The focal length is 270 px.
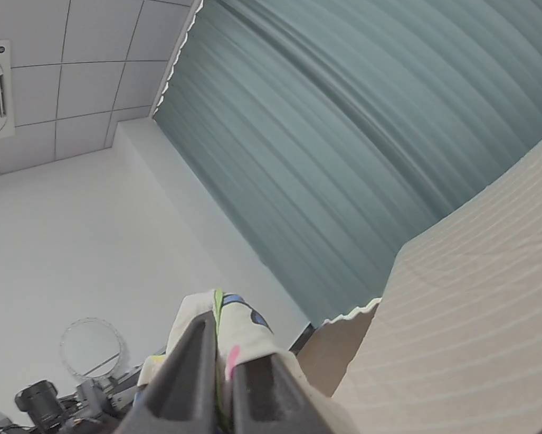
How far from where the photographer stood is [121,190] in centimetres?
257.8

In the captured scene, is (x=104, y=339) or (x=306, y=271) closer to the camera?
(x=104, y=339)

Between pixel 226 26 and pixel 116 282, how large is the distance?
2.433 metres

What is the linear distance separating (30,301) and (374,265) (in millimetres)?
2704

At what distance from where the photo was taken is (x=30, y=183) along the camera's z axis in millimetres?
2010

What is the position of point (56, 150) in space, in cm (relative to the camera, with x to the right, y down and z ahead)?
(-218.7, -62.2, 219.0)

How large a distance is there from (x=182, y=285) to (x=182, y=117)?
170.9cm

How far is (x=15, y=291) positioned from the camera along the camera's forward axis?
5.154ft

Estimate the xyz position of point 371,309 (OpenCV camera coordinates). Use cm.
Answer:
(83.8, 76.3, 223.2)

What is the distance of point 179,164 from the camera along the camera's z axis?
2.772 metres

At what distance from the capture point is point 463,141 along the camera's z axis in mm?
1456

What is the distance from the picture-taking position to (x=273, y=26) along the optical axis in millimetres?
1749

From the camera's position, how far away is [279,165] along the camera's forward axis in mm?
2222

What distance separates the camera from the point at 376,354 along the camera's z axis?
2.889ft

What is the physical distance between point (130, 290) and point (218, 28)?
244.1cm

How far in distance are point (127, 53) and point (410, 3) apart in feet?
7.335

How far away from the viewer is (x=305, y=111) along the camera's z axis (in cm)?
191.8

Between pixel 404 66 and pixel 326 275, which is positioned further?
pixel 326 275

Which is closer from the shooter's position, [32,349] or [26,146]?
[32,349]

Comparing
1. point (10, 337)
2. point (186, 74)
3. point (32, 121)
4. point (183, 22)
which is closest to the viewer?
point (10, 337)

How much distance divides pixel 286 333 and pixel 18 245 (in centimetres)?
252.6

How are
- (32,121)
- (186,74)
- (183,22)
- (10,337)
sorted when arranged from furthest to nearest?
(186,74), (183,22), (32,121), (10,337)

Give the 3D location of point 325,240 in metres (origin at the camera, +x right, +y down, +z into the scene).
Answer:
(0.445, 0.196, 2.271)
